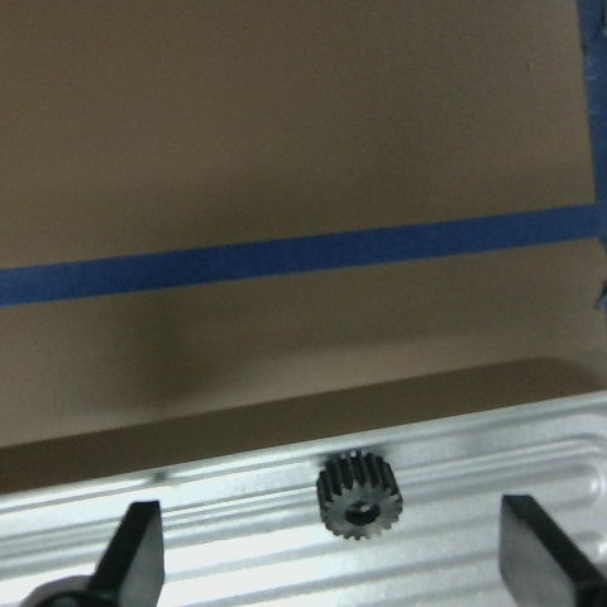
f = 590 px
(1) If you covered the right half of this photo with your hand, would most of the ribbed metal tray near (601, 455) still be visible?
Solution: no
(2) If the centre marker had to be moved to sit on the ribbed metal tray near (601, 455), should the marker go left or right?
Solution: right
